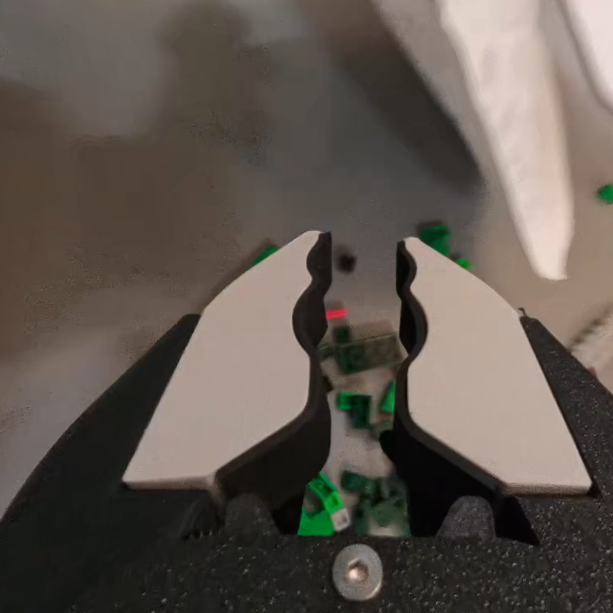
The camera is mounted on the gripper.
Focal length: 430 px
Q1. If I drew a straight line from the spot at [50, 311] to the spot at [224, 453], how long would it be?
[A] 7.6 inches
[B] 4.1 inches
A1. [A] 7.6 inches

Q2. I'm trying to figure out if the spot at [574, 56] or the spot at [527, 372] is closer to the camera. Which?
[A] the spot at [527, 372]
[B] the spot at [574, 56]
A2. [A] the spot at [527, 372]

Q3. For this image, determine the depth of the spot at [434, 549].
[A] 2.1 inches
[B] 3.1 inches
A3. [A] 2.1 inches

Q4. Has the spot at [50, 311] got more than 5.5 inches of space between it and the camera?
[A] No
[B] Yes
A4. [B] Yes

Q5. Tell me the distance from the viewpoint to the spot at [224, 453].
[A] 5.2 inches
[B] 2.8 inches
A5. [B] 2.8 inches

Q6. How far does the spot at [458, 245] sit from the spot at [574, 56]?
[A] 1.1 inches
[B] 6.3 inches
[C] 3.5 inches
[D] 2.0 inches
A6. [B] 6.3 inches

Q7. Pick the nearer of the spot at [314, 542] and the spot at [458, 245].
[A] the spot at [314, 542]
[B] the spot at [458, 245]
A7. [A] the spot at [314, 542]

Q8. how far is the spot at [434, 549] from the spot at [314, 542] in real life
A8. 0.6 inches

